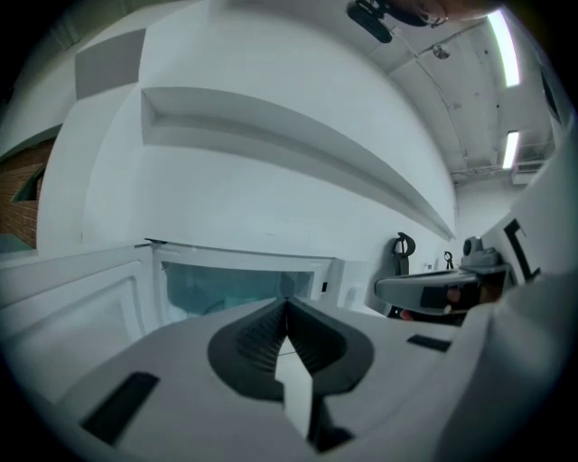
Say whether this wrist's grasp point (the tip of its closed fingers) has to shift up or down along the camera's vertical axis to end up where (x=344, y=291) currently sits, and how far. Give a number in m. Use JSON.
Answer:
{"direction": "down", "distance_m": 0.075}

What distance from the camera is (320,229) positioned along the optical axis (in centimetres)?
61.8

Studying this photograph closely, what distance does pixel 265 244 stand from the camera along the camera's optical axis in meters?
0.52

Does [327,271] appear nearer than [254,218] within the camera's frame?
Yes

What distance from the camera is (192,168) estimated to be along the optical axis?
1.355 feet

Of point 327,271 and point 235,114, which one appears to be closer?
point 327,271

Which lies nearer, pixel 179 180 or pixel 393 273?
pixel 179 180

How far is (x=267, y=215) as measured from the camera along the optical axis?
20.66 inches

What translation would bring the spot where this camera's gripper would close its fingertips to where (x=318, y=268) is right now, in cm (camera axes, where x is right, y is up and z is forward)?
(5.1, -2.4, 15.9)

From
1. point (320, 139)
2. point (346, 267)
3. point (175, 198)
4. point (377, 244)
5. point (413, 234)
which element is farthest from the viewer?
point (413, 234)

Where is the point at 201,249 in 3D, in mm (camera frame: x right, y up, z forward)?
(-137, -29, 192)

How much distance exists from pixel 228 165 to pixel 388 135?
84.5 cm

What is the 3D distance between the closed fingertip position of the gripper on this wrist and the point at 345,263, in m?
0.18

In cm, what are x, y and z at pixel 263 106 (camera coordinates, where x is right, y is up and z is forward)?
(-8.9, 43.2, 36.7)

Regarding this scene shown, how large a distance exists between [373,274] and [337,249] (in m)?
0.39

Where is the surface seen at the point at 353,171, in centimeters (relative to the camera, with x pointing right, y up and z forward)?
(36.8, 33.9, 70.2)

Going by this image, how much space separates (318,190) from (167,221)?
62.7 cm

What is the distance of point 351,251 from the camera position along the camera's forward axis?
2.301 ft

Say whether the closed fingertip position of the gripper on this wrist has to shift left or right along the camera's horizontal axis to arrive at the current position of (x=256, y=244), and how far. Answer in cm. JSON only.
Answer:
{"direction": "left", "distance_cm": 13.4}

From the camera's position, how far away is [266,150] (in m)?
0.52

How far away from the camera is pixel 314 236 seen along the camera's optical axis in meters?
0.61

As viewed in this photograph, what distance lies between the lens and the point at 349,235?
2.265ft

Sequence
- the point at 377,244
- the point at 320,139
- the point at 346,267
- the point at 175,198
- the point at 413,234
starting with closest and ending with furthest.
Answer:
the point at 346,267 < the point at 175,198 < the point at 320,139 < the point at 377,244 < the point at 413,234

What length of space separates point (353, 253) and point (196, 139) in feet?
2.99

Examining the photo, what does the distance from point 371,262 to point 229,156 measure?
0.95 metres

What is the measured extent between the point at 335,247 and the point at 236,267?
546mm

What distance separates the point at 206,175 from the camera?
434mm
